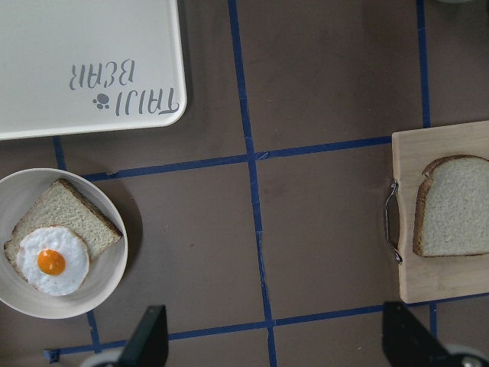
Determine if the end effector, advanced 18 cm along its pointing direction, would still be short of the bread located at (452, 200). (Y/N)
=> Y
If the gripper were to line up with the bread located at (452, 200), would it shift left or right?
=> The answer is right.
